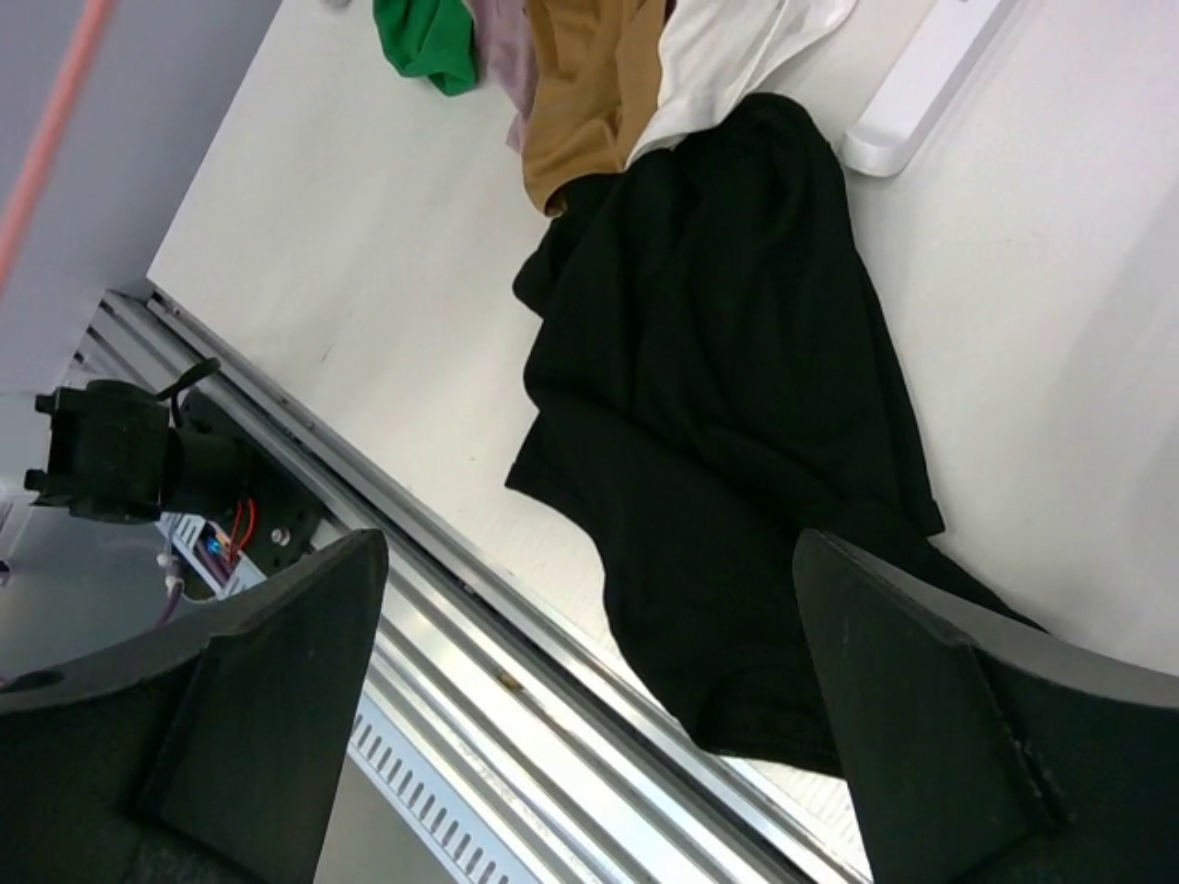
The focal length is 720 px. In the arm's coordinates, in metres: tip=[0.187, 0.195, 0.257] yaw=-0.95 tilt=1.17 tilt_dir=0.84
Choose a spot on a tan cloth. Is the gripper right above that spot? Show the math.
Tan cloth: pixel (599, 74)
Spot straight below the gripper: (823, 592)
Error right in the picture ≈ -0.096 m
Error up in the picture ≈ 0.311 m
Picture right, in the arm's axes = (cos(yaw), sin(yaw)) = (cos(-0.95), sin(-0.95)) = (0.582, -0.813)
Picture up, in the arm's axes = (-sin(yaw), cos(yaw)) = (0.813, 0.582)
Move = error right · picture right + error up · picture up = -0.096 · (0.582, -0.813) + 0.311 · (0.813, 0.582) = (0.197, 0.259) m
New position = tip + move = (0.187, 0.195) + (0.197, 0.259) = (0.384, 0.454) m
Length of the move = √(0.197² + 0.259²) = 0.325 m
Lined up (within 0.02 m)? 0.325 ≥ 0.02, so no
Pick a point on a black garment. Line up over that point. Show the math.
Black garment: pixel (713, 382)
Spot straight below the gripper: (823, 592)
Error right in the picture ≈ -0.039 m
Error up in the picture ≈ 0.107 m
Picture right, in the arm's axes = (cos(yaw), sin(yaw)) = (cos(-0.95), sin(-0.95)) = (0.582, -0.813)
Picture up, in the arm's axes = (-sin(yaw), cos(yaw)) = (0.813, 0.582)
Move = error right · picture right + error up · picture up = -0.039 · (0.582, -0.813) + 0.107 · (0.813, 0.582) = (0.064, 0.094) m
New position = tip + move = (0.187, 0.195) + (0.064, 0.094) = (0.251, 0.289) m
Length of the move = √(0.064² + 0.094²) = 0.114 m
Already lined up (within 0.02 m)? 0.114 ≥ 0.02, so no
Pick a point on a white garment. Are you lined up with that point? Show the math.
White garment: pixel (723, 50)
Spot straight below the gripper: (823, 592)
Error right in the picture ≈ -0.019 m
Error up in the picture ≈ 0.295 m
Picture right, in the arm's axes = (cos(yaw), sin(yaw)) = (cos(-0.95), sin(-0.95)) = (0.582, -0.813)
Picture up, in the arm's axes = (-sin(yaw), cos(yaw)) = (0.813, 0.582)
Move = error right · picture right + error up · picture up = -0.019 · (0.582, -0.813) + 0.295 · (0.813, 0.582) = (0.229, 0.187) m
New position = tip + move = (0.187, 0.195) + (0.229, 0.187) = (0.416, 0.382) m
Length of the move = √(0.229² + 0.187²) = 0.296 m
Lined up (within 0.02 m)? 0.296 ≥ 0.02, so no
